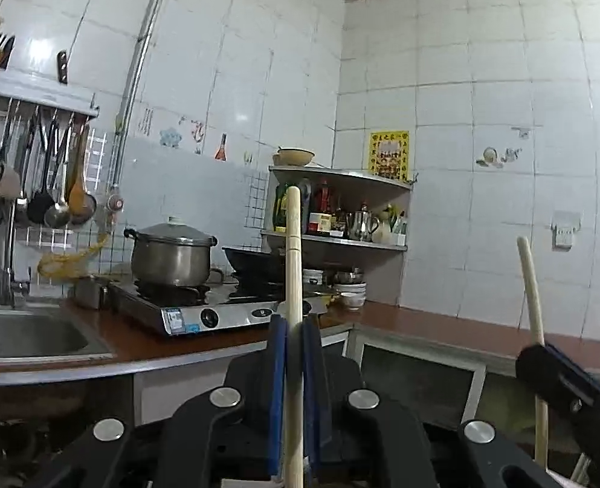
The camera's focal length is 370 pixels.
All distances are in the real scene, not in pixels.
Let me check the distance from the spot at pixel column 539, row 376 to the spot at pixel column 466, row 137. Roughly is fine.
1.9 m

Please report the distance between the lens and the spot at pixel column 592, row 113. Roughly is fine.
1.3 m

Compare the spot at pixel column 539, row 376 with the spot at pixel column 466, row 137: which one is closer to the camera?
The spot at pixel column 539, row 376

